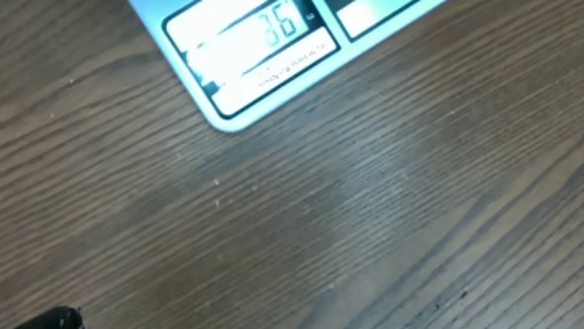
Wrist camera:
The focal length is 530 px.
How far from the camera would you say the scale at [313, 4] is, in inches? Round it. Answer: The depth is 10 inches.
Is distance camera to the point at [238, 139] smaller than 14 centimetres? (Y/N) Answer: N
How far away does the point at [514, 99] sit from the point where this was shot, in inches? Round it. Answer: It's 11 inches away.
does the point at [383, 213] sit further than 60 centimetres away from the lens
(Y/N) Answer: N
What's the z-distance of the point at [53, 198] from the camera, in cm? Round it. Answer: It's 28 centimetres away.
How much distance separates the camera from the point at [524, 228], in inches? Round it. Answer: Around 11 inches.
